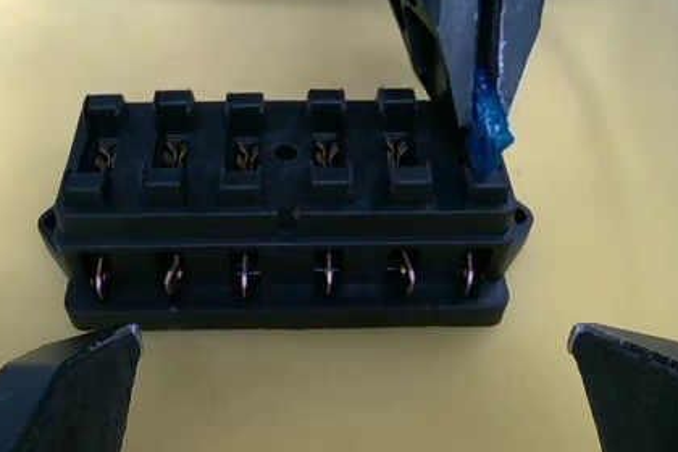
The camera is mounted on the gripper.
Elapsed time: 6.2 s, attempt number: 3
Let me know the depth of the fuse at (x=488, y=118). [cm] 12.1 cm
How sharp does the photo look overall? Slightly soft and grainy
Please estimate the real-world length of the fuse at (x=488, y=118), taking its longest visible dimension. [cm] 1.8 cm
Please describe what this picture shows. A black plastic block with a row of slots and metal terminals sits on a plain yellowish surface. Dark gripper fingers show at the bottom corners, and another dark tool reaches in from the top right, with a translucent blue piece at its tip over the block's right end.
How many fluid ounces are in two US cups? 16 fluid ounces
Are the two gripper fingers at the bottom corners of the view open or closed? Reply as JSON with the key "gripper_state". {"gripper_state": "open"}
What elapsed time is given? The elapsed time given is 6.2 s.
